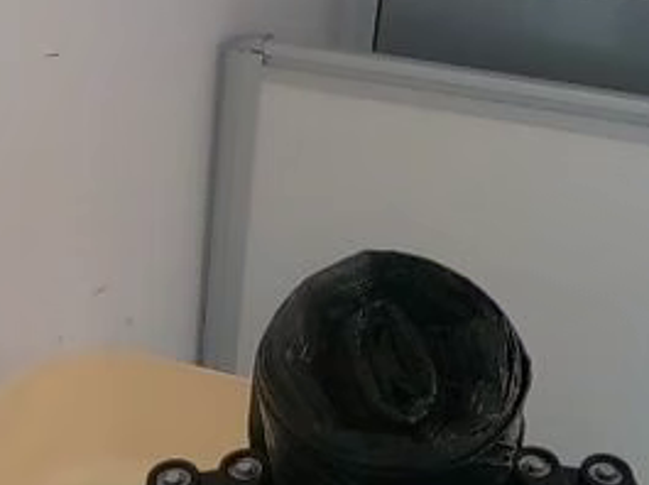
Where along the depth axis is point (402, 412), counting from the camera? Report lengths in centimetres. 14.1 centimetres
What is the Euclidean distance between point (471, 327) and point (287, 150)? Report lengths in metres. 0.621 metres
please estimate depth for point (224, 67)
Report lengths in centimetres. 74.3 centimetres
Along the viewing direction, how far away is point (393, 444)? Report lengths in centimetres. 13.8 centimetres
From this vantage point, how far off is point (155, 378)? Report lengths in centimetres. 57.7 centimetres
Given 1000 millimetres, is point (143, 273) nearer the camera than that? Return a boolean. true
